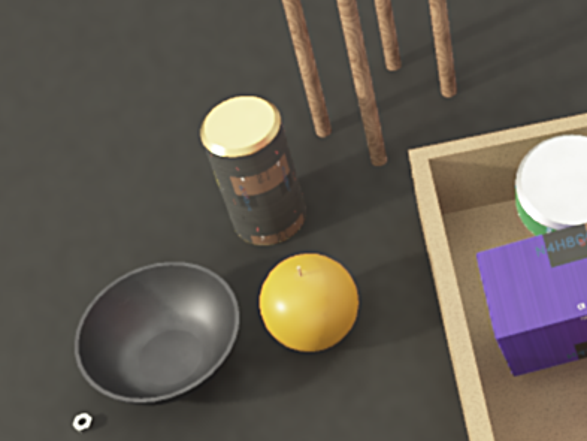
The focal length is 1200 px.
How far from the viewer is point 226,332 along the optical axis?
972 millimetres

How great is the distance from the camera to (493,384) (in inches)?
35.81

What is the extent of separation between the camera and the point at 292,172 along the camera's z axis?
3.309ft

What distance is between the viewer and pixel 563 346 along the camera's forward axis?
2.780 ft

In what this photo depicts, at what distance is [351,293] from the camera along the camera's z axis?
935 millimetres

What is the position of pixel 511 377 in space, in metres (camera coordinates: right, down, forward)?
(0.167, 0.120, 0.911)

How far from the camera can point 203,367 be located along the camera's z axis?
97.2 centimetres

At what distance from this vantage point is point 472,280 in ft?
3.21

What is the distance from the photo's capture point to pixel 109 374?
0.97 metres
